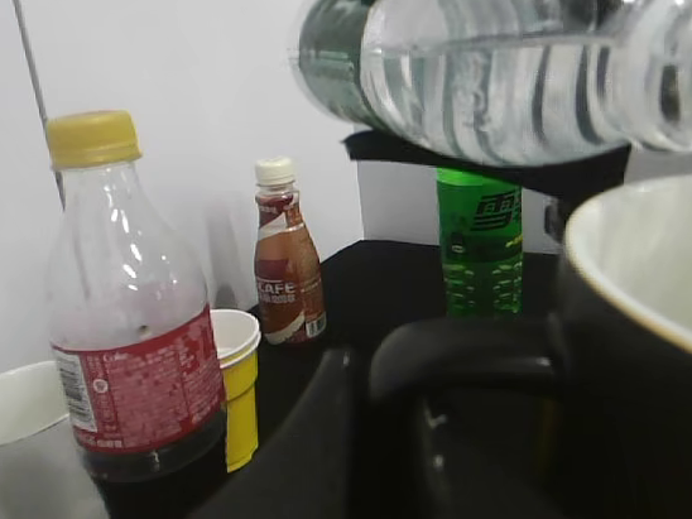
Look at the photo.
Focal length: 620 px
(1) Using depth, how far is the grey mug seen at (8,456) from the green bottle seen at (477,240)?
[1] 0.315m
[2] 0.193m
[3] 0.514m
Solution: 1
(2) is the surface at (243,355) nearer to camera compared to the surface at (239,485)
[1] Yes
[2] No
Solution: 2
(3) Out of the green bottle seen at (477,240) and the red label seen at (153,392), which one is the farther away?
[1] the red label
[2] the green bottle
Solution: 2
